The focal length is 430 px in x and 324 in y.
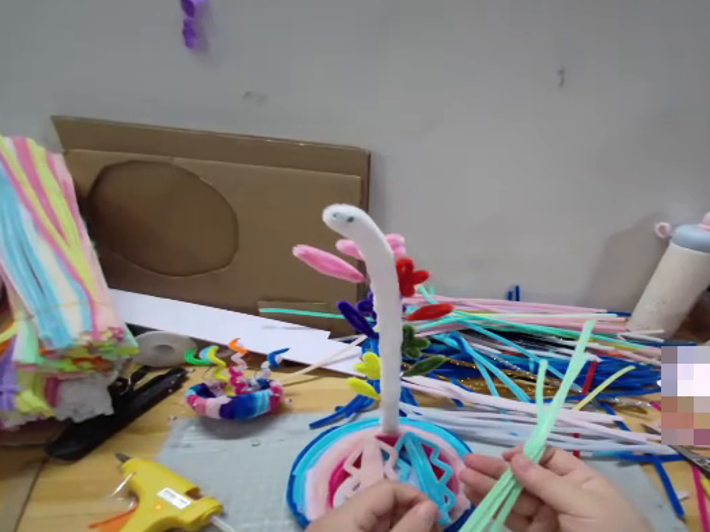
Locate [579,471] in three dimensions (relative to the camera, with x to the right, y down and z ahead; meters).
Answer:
(0.142, 0.173, 0.225)

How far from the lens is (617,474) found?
31.2 cm

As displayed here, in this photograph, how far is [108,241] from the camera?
57.5cm

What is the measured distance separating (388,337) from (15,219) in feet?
1.21

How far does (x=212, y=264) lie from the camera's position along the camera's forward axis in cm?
56.5

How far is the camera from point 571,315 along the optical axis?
530mm

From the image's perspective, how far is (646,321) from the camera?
0.56 meters

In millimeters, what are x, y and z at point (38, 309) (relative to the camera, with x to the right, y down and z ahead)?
(-252, 55, 408)

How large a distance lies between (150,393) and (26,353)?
0.13 m

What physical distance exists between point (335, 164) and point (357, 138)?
0.558 ft

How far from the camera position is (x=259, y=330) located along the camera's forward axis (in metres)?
0.57

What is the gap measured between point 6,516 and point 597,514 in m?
0.44

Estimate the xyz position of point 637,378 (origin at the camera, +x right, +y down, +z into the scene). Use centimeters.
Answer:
(33.3, 16.9, 43.5)

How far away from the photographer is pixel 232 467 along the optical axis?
0.37m

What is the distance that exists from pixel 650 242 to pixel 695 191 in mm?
99

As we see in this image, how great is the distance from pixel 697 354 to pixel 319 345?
454 millimetres

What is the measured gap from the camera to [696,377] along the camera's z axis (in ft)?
1.35

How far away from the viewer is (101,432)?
0.42 m
